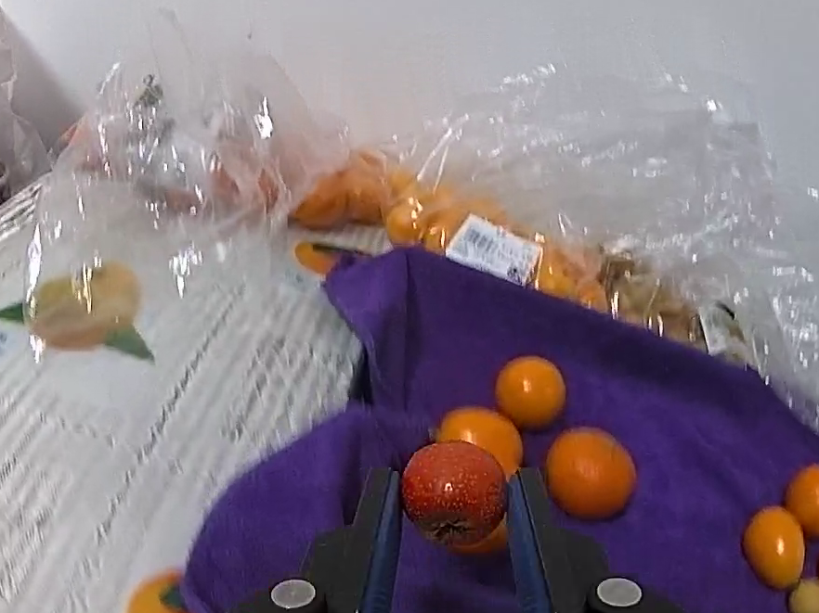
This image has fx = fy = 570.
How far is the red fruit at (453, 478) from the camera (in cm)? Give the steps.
Physical size ~ 2.4 cm
Edges: (453, 441), (453, 545)
Apparent size = 545 - 441 = 104 px
Distance = focal length * physical size / apparent size = 570 * 2.4 / 104 = 13.2 cm
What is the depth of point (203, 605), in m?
0.15
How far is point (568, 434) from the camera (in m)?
0.25
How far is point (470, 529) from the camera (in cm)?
12.3
